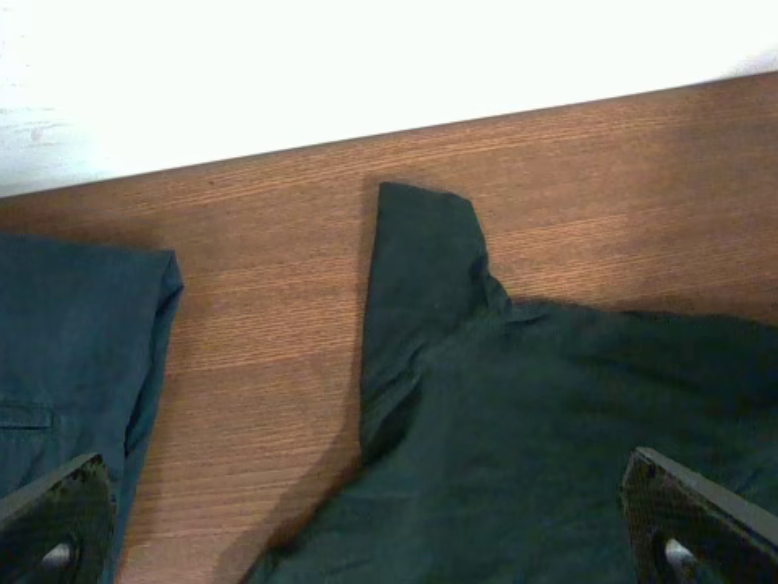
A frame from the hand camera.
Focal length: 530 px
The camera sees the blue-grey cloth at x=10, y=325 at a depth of 32 centimeters.
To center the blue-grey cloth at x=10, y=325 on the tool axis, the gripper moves 22 centimeters left and 8 centimeters down.
